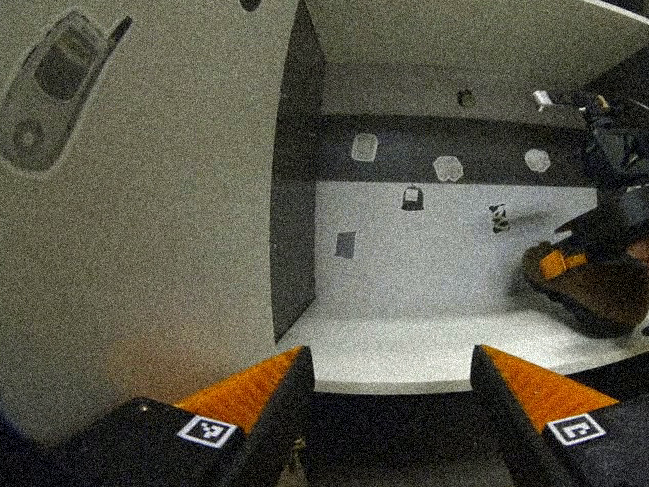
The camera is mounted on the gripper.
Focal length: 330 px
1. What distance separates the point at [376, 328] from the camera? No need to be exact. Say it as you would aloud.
fourteen inches
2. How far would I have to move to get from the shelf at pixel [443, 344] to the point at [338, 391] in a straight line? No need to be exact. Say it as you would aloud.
five inches
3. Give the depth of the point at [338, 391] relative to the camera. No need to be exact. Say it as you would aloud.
nine inches
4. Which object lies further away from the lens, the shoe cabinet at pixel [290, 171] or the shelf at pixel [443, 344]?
the shoe cabinet
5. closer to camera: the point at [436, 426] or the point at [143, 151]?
the point at [143, 151]
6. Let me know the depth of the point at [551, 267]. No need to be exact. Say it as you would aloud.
ten inches
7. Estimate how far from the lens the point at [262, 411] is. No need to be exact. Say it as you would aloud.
four inches
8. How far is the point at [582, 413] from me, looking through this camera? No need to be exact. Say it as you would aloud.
three inches
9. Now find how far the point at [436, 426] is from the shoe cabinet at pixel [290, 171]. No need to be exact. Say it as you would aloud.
seventeen inches
